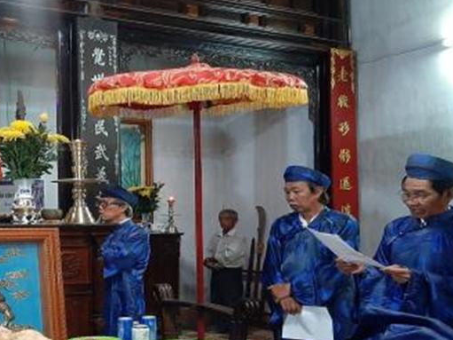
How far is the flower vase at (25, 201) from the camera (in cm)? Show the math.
Opposite edges: (25, 178), (25, 224)
Actual span ≈ 25.2 cm
Span in pixels = 224 - 178 = 46 px
Focal length ≈ 700 px
Depth = focal length * actual span / span in pixels = 700 * 25.2 / 46 = 383.5 cm
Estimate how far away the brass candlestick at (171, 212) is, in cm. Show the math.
Opposite edges: (169, 196), (171, 233)
Actual span ≈ 37.1 cm
Span in pixels = sqrt((171 - 169)^2 + (233 - 196)^2) = 37 px
Depth = focal length * actual span / span in pixels = 700 * 37.1 / 37 = 701.9 cm
